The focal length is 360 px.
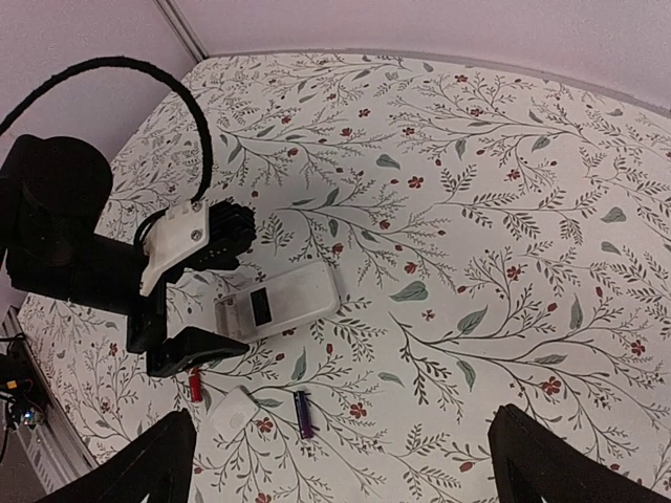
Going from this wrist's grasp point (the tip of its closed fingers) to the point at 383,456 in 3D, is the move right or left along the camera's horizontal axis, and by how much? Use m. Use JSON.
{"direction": "right", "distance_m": 0.036}

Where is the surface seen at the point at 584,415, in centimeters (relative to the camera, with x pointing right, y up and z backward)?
(19.9, -13.3, -21.9)

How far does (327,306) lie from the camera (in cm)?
31.7

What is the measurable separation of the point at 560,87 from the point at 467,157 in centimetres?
19.3

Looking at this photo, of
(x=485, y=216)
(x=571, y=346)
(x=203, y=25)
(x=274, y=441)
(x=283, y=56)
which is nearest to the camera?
(x=571, y=346)

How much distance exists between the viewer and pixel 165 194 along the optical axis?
0.501 meters

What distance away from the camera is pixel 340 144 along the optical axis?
43.4 centimetres

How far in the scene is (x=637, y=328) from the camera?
232 mm

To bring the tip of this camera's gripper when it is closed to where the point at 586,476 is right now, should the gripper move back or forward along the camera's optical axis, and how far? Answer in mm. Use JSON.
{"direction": "back", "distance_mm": 43}

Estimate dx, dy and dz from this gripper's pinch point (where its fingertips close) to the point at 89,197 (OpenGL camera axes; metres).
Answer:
(-0.137, 0.081, -0.069)

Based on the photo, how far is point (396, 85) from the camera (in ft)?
1.512

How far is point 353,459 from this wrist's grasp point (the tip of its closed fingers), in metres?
0.207

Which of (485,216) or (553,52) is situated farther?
(553,52)

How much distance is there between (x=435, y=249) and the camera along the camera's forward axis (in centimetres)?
33.0

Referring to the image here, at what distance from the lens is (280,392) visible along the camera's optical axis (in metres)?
0.307

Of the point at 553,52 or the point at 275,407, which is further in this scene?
the point at 553,52

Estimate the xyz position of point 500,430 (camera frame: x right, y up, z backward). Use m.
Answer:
(0.047, -0.052, -0.087)

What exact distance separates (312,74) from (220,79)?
0.222 metres

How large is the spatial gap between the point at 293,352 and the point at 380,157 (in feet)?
0.776

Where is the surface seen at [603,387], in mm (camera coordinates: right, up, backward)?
(219, -113, -223)

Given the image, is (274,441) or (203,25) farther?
(203,25)

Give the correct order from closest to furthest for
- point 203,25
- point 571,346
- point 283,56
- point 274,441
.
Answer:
1. point 571,346
2. point 274,441
3. point 283,56
4. point 203,25

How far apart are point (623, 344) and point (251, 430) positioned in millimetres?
343

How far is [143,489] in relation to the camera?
63mm

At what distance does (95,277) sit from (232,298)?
6.31 inches

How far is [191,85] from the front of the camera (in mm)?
667

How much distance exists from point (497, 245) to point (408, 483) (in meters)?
0.223
